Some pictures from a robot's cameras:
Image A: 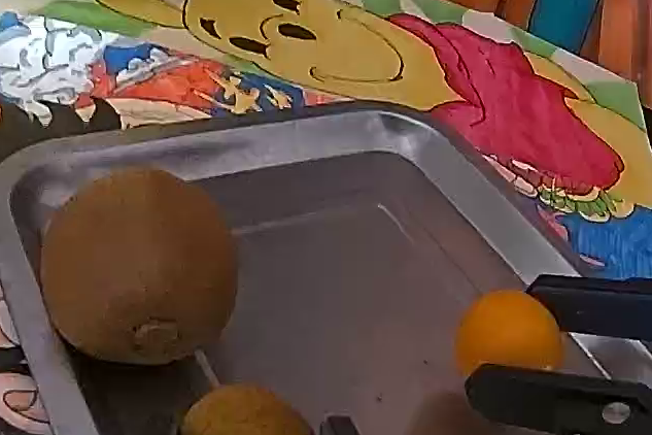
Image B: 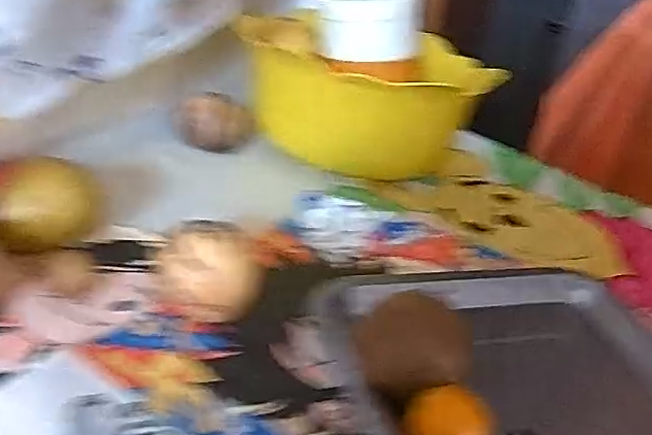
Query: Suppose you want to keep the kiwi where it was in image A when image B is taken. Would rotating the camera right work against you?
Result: no
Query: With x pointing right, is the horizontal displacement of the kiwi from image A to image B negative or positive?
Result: positive
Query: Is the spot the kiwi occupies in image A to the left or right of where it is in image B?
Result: left
